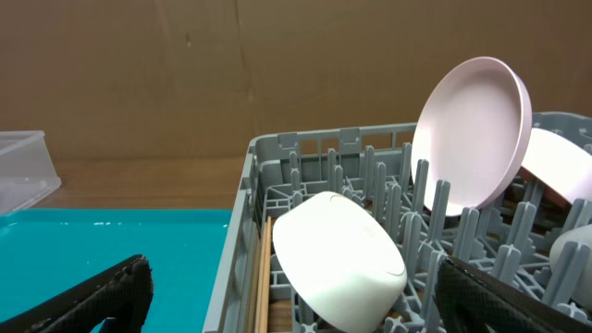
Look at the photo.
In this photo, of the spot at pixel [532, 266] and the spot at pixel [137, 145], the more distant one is the spot at pixel [137, 145].
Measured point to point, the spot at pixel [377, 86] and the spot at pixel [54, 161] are 74.8 cm apart.
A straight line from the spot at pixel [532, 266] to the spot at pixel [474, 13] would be 42.5 cm long.
